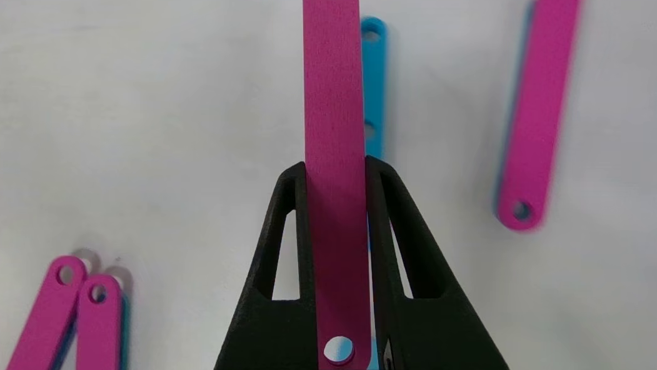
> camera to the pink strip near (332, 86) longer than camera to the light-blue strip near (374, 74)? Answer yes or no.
no
